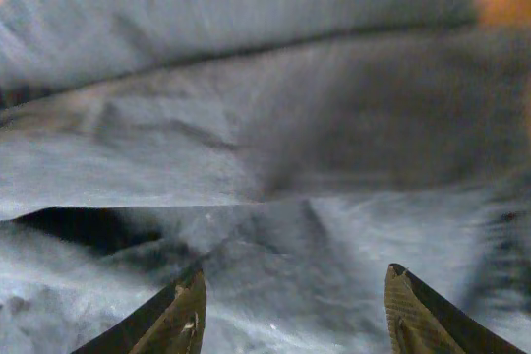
**Which gripper-frame move puts the fingers right at the cloth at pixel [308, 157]?**
Right by 0.7 cm, then up by 1.2 cm, then forward by 7.9 cm

